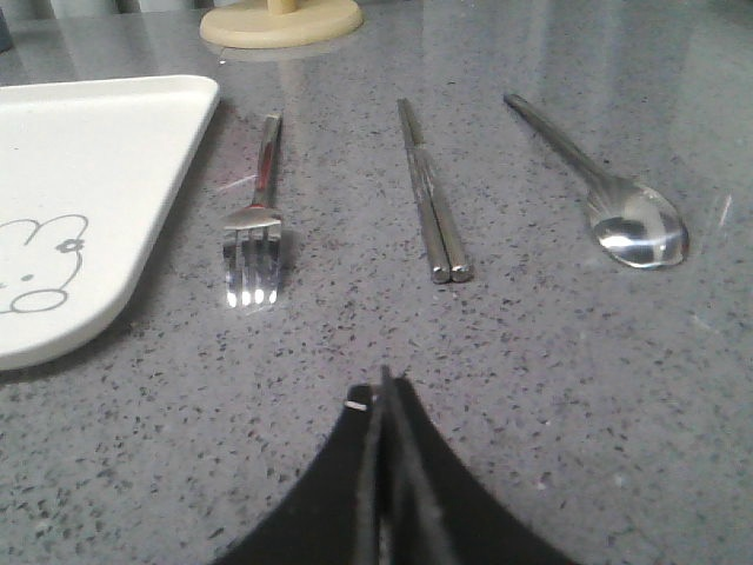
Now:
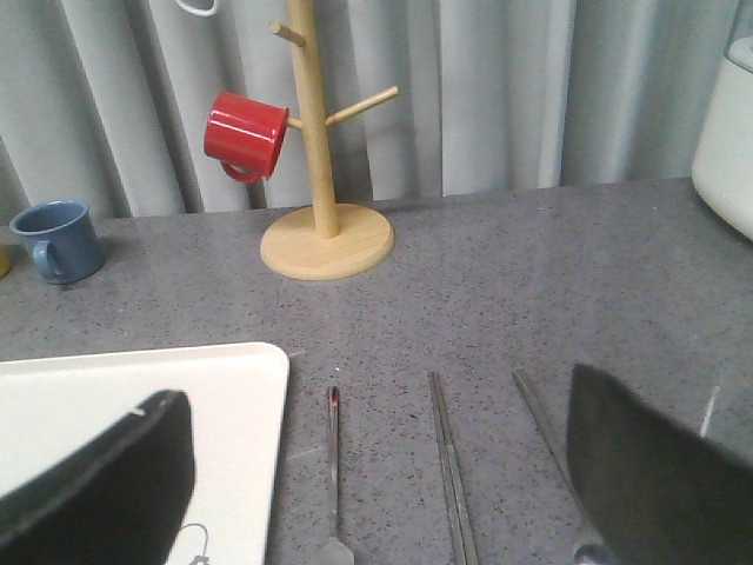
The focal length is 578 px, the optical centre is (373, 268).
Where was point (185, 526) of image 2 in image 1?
[59, 217]
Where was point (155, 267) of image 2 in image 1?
[72, 46]
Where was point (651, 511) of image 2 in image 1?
on the gripper
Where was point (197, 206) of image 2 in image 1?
[132, 9]
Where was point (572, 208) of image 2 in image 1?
out of view
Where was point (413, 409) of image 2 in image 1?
[376, 127]
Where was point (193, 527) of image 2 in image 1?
[70, 218]
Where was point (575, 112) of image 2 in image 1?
out of view
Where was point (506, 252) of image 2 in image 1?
[496, 23]
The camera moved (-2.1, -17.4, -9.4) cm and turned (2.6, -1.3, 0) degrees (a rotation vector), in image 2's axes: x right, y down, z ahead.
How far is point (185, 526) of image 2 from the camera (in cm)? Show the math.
Match in image 1: (59, 217)
Lens distortion: small
Corrected for the turn = (59, 217) rotated by (-2.6, 1.3, 0) degrees = (77, 244)
Disparity in y = 244 - 526 = -282 px
Pixels from centre = 244 - 268 = -24 px
Depth = (focal length × move down - pixels from centre × move ahead) / disparity = (578 × (-17.4) - (-24) × (-9.4)) / (-282) = (-10057.2 - 225.6) / (-282) = -10282.8 / (-282) = 36.5 cm
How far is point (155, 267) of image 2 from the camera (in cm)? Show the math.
Match in image 1: (72, 46)
Lens distortion: small
Corrected for the turn = (72, 46) rotated by (-2.6, 1.3, 0) degrees = (93, 78)
Disparity in y = 78 - 267 = -189 px
Pixels from centre = 78 - 268 = -190 px
Depth = (focal length × move down - pixels from centre × move ahead) / disparity = (578 × (-17.4) - (-190) × (-9.4)) / (-189) = (-10057.2 - 1786) / (-189) = -11843.2 / (-189) = 62.7 cm
